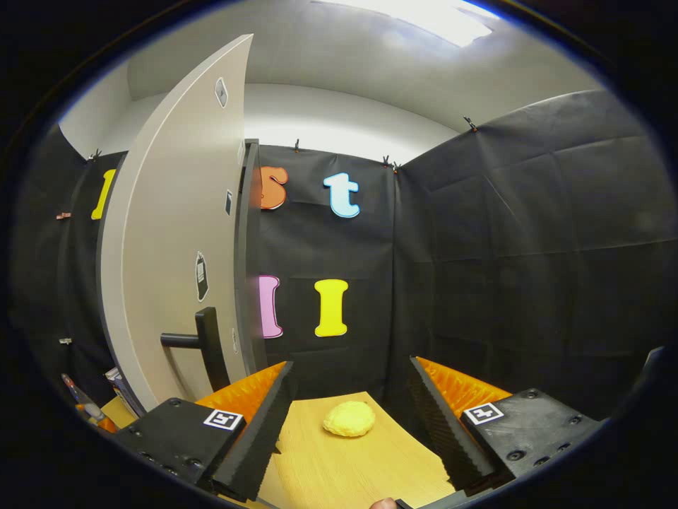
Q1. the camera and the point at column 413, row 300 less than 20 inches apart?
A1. nope

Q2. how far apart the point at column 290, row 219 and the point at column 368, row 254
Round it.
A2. It's about 16 inches.

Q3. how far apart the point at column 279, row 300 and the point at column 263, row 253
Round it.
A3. Just about 9 inches.

